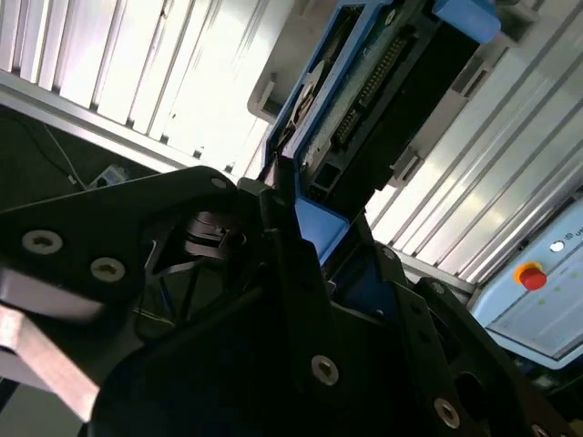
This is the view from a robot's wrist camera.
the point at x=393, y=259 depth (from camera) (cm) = 12.3
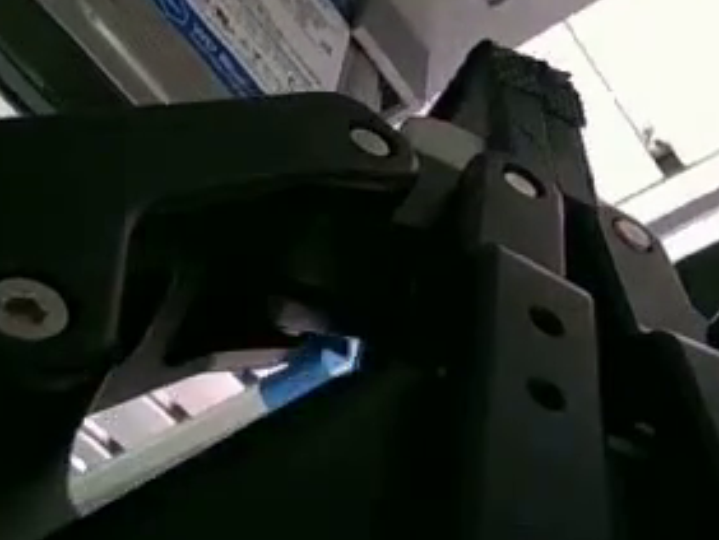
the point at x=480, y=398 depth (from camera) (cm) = 7.9
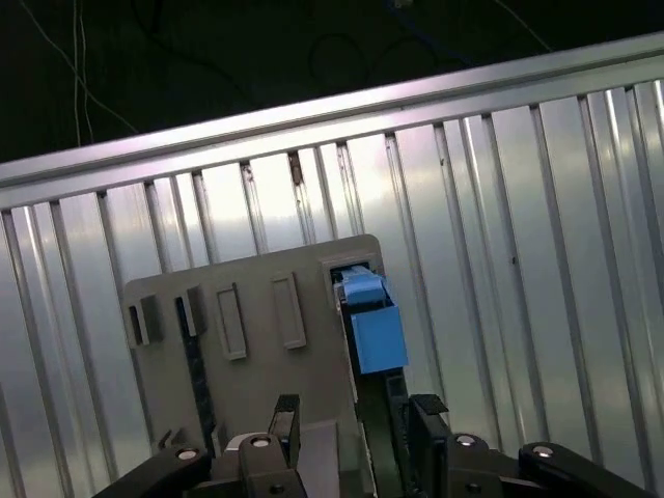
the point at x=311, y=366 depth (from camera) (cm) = 32.8
